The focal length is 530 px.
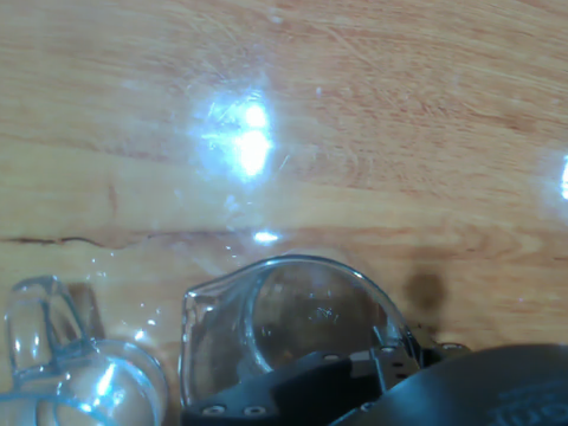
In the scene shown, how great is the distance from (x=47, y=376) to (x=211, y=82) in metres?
0.190

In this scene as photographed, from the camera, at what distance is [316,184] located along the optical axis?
1.118 ft

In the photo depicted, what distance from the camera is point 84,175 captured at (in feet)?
1.080

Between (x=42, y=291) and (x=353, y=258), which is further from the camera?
(x=353, y=258)

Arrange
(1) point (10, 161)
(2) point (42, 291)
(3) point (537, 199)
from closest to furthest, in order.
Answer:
(2) point (42, 291) → (1) point (10, 161) → (3) point (537, 199)

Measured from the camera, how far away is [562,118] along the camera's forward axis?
355mm

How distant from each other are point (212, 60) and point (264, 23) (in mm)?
41

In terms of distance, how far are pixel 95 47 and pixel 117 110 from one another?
0.130ft

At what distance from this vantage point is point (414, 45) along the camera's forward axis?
0.347 metres

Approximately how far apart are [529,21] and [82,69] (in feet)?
0.951

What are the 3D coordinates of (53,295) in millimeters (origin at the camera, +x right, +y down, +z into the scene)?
(-106, 38, 253)

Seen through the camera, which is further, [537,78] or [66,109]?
[537,78]

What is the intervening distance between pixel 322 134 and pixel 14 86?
0.185 m

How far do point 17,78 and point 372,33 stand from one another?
0.218 metres

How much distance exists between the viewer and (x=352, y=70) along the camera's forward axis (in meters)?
0.344

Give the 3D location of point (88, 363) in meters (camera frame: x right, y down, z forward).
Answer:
(-0.098, 0.076, 0.275)

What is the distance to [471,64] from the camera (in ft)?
1.149

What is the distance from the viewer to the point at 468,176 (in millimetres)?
349

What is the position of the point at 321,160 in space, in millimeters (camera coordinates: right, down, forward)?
(24, -34, 341)

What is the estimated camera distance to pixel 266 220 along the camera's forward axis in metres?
0.338

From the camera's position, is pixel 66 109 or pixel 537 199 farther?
pixel 537 199

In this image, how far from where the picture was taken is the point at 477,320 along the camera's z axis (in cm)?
34.8

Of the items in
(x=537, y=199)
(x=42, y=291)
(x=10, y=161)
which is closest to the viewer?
(x=42, y=291)
